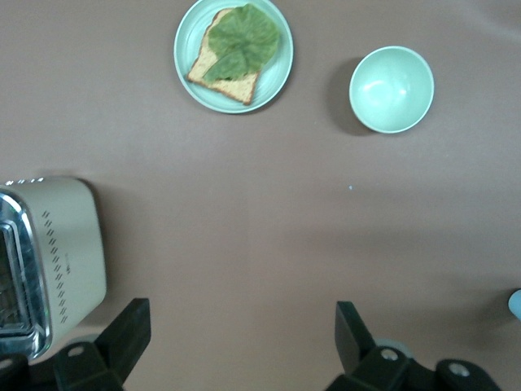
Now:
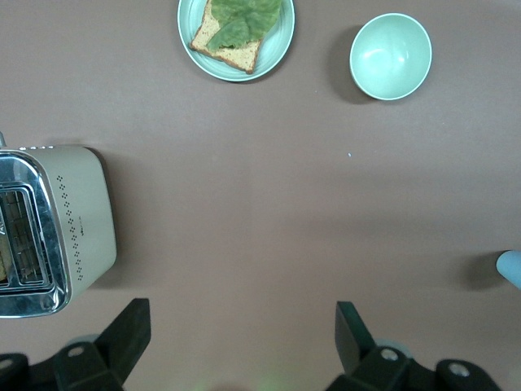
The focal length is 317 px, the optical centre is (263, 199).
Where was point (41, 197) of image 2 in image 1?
[24, 235]
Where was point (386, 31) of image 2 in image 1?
[386, 63]
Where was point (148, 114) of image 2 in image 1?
[143, 145]
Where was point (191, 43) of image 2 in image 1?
[188, 75]
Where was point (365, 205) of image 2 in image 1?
[368, 240]
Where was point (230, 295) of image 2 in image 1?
[226, 334]
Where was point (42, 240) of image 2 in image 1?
[23, 281]
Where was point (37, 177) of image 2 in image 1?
[21, 213]
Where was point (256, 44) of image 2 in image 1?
[254, 76]
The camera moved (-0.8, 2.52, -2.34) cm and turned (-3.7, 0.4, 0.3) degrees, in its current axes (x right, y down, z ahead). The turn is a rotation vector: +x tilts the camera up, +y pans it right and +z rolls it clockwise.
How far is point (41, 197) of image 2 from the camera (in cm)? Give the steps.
In image 1: (24, 235)
Lens distortion: small
Without the rotation = (24, 235) rotated by (3.7, -0.4, -0.3) degrees = (22, 216)
Parallax in x = 22 - 41 = -19 px
Pixels from centre = 22 - 263 = -241 px
Depth = (focal length * move right - pixels from centre * move ahead) / parallax = (317 * (-0.8) - (-241) * (-2.34)) / (-19) = (-253.6 - 563.94) / (-19) = -817.54 / (-19) = 43.0 cm
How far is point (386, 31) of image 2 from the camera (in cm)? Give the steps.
In image 1: (386, 63)
Lens distortion: small
Without the rotation = (386, 63) rotated by (3.7, -0.4, -0.3) degrees = (386, 38)
Parallax in y = 38 - 31 = 7 px, too small to triangulate
Depth by eye ≈ 53.3 cm
